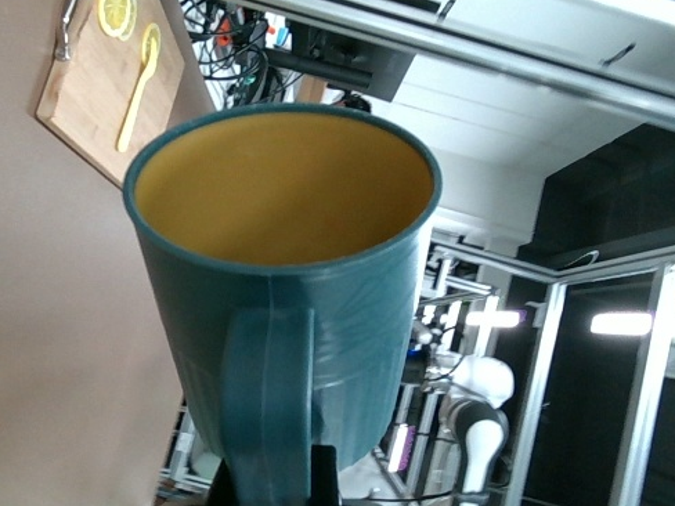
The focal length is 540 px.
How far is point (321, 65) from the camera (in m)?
1.35
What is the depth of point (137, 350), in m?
1.11
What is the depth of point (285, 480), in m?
0.11
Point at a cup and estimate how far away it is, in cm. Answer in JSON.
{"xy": [282, 214], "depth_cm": 16.4}
